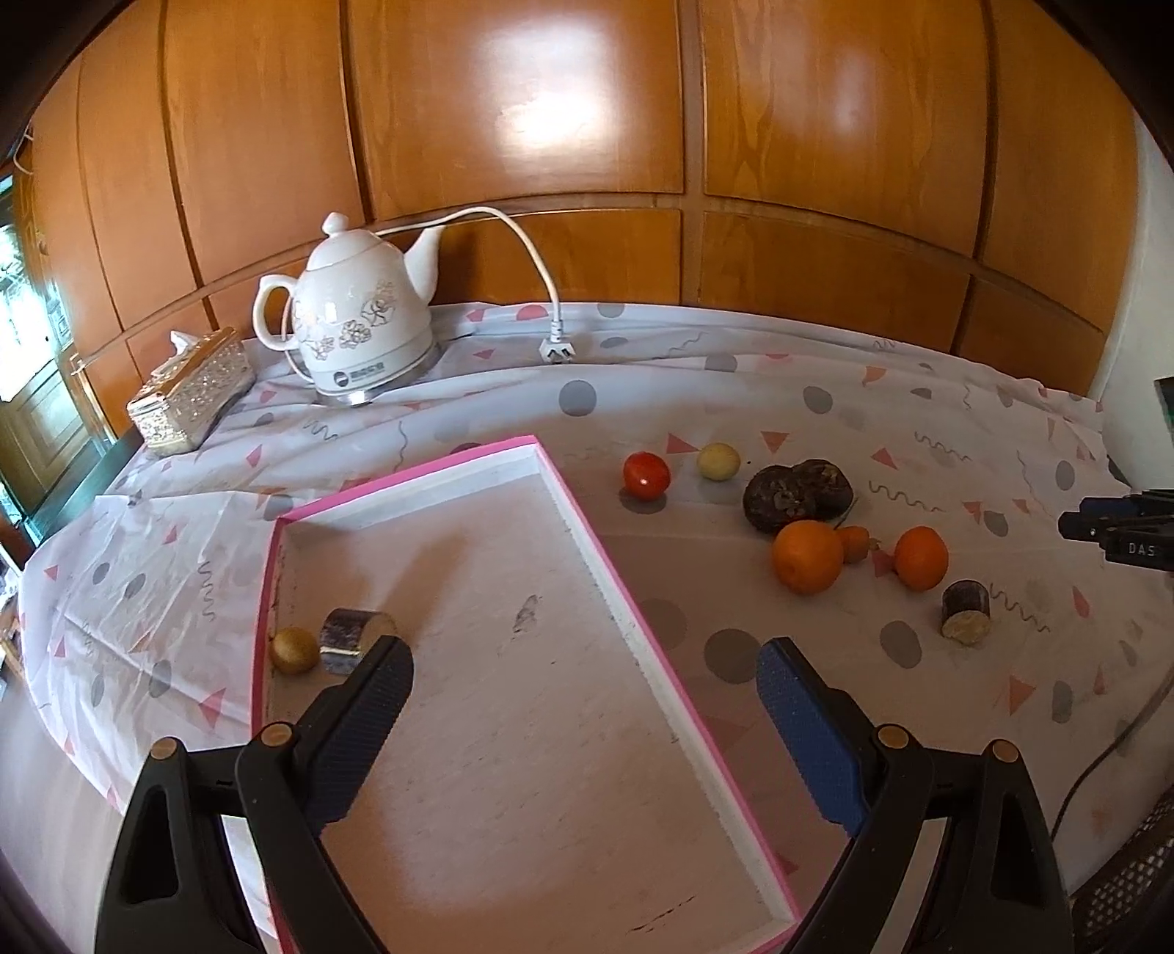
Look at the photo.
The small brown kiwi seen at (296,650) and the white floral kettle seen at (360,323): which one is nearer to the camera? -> the small brown kiwi
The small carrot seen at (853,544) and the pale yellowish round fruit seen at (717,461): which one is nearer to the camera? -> the small carrot
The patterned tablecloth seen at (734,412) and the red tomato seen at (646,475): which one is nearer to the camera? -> the red tomato
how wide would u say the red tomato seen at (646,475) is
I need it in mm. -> 31 mm
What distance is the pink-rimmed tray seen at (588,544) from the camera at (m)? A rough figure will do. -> 0.23 m
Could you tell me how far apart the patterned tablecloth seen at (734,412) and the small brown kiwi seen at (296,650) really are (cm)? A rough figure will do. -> 36 cm
